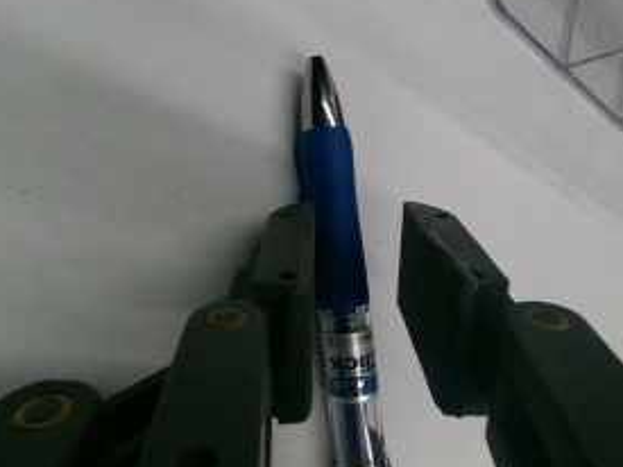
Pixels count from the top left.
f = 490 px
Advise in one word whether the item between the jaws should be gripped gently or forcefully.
Gently
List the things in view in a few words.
Blue pen, dark gripper jaws, white surface, part of a wire-like frame
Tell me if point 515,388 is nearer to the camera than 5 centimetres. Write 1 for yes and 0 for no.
0
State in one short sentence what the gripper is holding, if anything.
The gripper isn't holding anything; its jaws are open around a pen.
